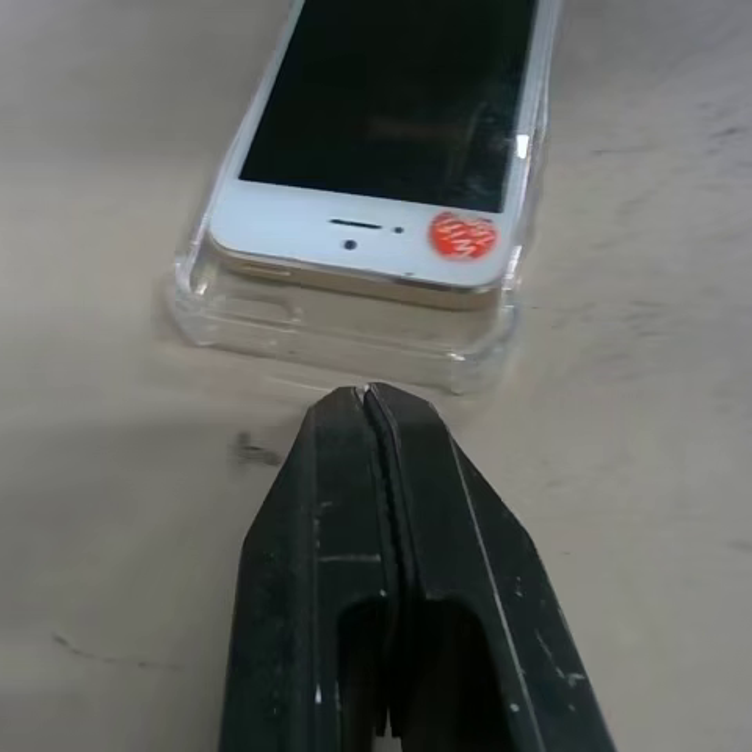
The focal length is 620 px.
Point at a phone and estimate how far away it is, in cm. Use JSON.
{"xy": [375, 176], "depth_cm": 11.5}
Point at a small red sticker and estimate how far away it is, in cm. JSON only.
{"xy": [459, 238], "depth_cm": 10.6}
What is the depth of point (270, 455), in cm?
10.0
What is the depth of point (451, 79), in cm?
12.4
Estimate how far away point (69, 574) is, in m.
0.093
